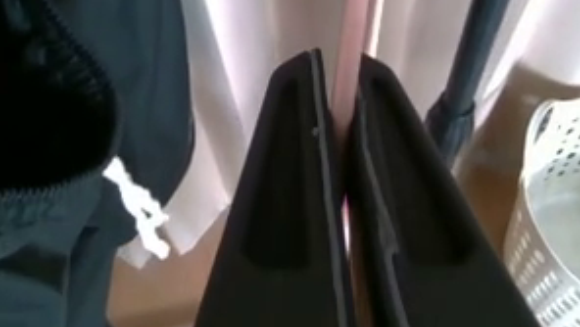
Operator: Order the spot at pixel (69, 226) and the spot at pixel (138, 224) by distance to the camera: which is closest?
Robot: The spot at pixel (69, 226).
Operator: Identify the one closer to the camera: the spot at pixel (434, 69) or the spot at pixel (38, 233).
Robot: The spot at pixel (38, 233).
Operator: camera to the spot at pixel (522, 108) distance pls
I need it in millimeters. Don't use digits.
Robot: One thousand ninety-two millimetres.
